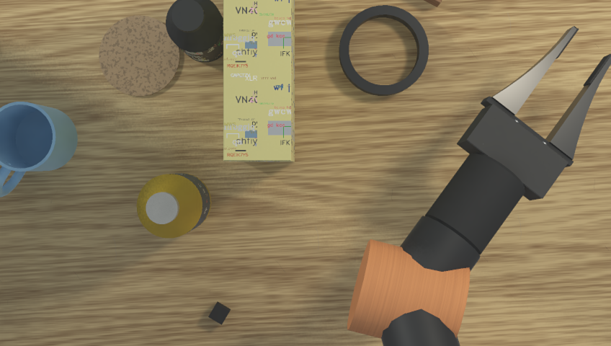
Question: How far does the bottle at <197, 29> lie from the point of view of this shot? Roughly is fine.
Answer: 40 inches

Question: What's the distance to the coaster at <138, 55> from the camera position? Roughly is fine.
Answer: 47 inches

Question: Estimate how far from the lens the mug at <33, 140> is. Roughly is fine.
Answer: 47 inches

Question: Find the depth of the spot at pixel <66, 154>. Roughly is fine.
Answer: 45 inches

